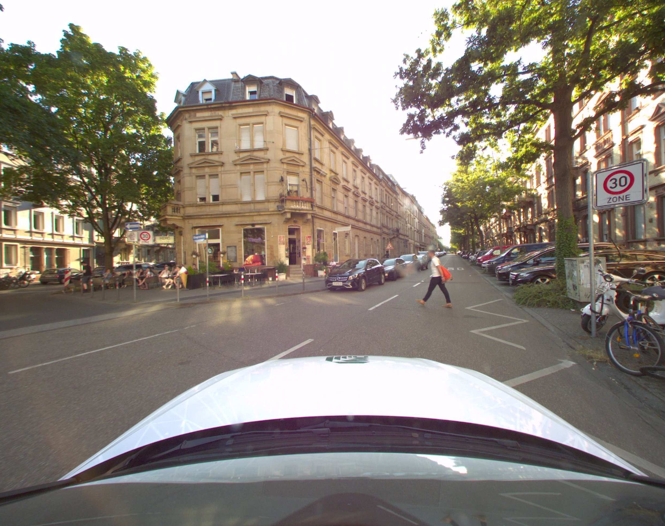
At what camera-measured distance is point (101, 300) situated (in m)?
12.5

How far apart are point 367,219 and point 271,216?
1663cm

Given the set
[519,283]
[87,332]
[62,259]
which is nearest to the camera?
[87,332]

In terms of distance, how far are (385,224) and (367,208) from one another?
8303 mm

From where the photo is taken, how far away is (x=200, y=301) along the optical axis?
10.8m

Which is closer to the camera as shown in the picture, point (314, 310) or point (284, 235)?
point (314, 310)

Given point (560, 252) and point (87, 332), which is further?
point (560, 252)

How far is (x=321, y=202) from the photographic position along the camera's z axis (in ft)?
70.9

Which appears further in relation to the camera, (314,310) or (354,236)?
(354,236)

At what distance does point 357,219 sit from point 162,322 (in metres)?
23.9

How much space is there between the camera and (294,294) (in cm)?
1207

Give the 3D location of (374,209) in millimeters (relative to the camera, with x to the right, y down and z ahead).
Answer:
(5759, -7269, 35357)

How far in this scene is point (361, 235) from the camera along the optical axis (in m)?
30.0

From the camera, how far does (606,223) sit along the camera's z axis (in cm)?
1808

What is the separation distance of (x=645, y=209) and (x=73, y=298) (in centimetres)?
3133

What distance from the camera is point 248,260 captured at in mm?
18839

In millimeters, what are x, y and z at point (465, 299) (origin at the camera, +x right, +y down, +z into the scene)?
(4573, 1226, 8800)

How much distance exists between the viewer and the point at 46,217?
90.7 feet

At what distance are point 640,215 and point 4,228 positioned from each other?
47367mm

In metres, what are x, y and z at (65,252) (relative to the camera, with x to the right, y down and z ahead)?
(-29.26, -1.18, 29.92)

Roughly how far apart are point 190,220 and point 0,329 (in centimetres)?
1307

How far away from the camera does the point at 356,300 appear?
9.38m

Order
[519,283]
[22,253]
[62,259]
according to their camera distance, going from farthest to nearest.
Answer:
[62,259] → [22,253] → [519,283]
